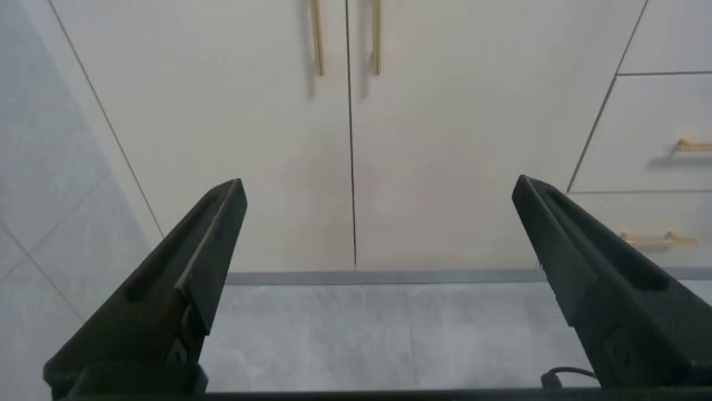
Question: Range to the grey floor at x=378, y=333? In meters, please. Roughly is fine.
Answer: 0.79 meters.

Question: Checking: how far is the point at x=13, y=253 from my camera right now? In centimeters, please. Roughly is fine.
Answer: 47 centimeters.

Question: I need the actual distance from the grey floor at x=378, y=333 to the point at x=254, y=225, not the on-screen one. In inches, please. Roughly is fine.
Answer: 14 inches.

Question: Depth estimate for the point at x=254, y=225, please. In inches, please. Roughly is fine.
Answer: 28 inches.

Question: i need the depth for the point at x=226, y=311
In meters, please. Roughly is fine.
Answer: 0.85 meters.

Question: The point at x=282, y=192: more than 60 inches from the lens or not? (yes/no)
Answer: No.

